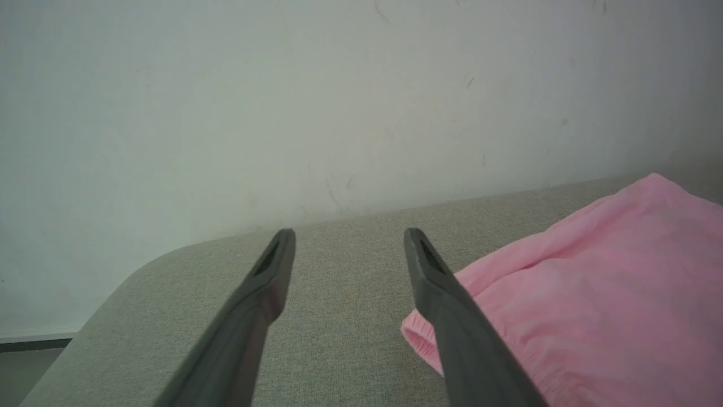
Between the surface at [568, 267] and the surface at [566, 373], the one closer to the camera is the surface at [566, 373].
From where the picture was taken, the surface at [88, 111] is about 15.3 inches away.
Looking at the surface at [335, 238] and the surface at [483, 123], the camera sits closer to the surface at [335, 238].
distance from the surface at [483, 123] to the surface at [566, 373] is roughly 14.3 inches
